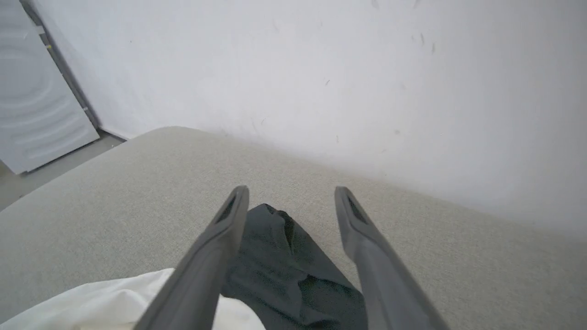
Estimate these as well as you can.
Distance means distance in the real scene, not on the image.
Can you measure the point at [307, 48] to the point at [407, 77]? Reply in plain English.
The distance is about 19.5cm.
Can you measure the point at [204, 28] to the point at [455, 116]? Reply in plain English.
The distance is about 59.3cm.
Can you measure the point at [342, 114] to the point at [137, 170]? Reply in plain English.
The distance is about 43.0cm.
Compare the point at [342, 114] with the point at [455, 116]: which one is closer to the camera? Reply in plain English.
The point at [455, 116], by the look of it.
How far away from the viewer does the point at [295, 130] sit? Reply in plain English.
Around 58.3cm.
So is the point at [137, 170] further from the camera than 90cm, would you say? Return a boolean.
False
